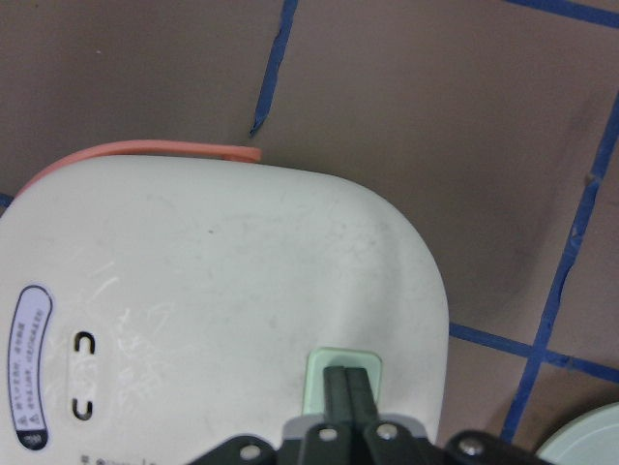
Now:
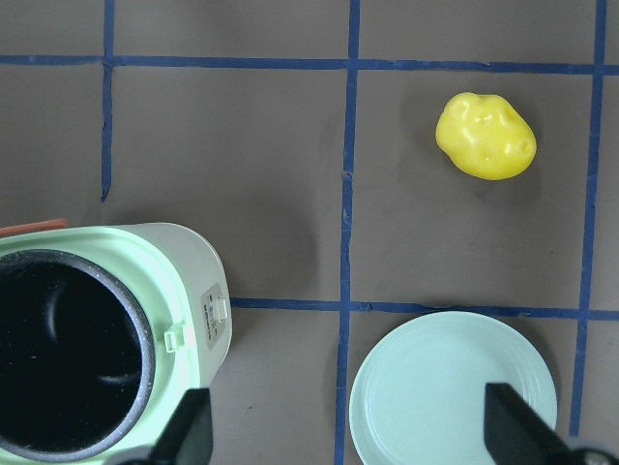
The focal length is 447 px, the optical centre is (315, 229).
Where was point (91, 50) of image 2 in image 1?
out of view
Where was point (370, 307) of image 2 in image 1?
[571, 364]
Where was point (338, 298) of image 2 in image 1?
[530, 341]
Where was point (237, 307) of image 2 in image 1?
hidden
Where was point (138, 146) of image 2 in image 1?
[317, 74]
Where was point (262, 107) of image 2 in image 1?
[502, 58]
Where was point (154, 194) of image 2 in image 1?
[321, 143]
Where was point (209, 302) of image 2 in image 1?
hidden
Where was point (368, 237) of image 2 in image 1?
[596, 271]
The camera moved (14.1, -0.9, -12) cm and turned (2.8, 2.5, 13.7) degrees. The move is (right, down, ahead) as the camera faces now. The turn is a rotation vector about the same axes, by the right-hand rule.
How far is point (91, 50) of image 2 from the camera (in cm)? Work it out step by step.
Match in image 1: out of view, so can't triangulate
Estimated depth ≈ 44.8 cm
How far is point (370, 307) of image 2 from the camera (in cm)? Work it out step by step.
Match in image 1: (571, 364)
Lens distortion: small
Corrected for the turn = (571, 364) rotated by (-2.8, -2.5, -13.7) degrees = (576, 322)
Parallax in x = 576 − 370 = 206 px
Pixels from centre = 576 − 315 = 261 px
Depth = (focal length × move right − pixels from centre × move ahead) ÷ parallax = (447 × 14.1 − 261 × (-12)) ÷ 206 = (6302.7 − (-3132)) ÷ 206 = 9434.7 ÷ 206 = 45.8 cm
